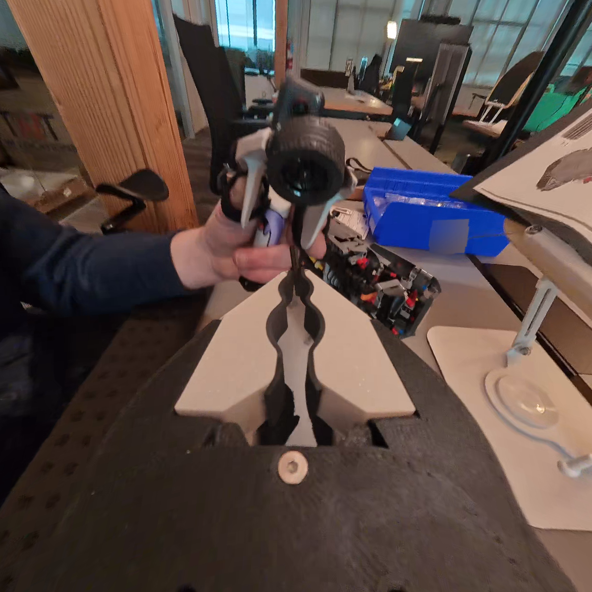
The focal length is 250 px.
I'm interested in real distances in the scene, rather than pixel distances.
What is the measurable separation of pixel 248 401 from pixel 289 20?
712.8cm

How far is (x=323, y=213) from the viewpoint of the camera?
182 mm

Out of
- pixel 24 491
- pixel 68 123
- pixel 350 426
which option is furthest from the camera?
pixel 68 123

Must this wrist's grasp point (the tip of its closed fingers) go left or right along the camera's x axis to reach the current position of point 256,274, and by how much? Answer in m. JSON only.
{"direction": "left", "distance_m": 0.039}

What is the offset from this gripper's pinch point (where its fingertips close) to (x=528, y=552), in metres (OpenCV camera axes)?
(0.039, 0.059, -0.110)

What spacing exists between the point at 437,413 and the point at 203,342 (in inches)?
2.84

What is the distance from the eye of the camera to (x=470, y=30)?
4.578m

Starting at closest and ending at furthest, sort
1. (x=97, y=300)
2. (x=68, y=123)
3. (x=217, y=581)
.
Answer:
(x=217, y=581)
(x=97, y=300)
(x=68, y=123)

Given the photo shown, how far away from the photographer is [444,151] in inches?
156.98

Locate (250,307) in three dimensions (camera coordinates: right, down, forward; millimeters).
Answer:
(-18, 5, 101)

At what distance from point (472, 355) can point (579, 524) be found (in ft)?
0.568

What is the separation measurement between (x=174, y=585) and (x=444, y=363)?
37.1cm

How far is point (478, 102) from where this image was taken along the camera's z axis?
457.2 cm

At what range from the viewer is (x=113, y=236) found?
1.151 ft

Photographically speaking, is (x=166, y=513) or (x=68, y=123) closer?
(x=166, y=513)

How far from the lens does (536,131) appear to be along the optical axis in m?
1.892

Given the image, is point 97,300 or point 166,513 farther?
point 97,300

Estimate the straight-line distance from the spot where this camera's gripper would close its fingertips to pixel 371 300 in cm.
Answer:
17.4

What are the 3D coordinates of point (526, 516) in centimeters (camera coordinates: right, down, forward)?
(20.6, 19.7, 22.2)

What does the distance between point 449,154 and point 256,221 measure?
490.5cm

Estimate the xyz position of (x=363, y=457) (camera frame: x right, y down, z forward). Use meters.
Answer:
(0.014, 0.033, 0.051)

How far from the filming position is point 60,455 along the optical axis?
0.715 ft

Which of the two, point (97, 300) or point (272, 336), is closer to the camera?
point (272, 336)

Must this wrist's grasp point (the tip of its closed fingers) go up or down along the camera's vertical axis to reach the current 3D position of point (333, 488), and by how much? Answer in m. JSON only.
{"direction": "down", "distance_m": 0.051}

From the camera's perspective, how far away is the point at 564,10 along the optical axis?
4502mm

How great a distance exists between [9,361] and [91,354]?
0.082 meters

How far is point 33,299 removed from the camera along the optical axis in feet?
1.064
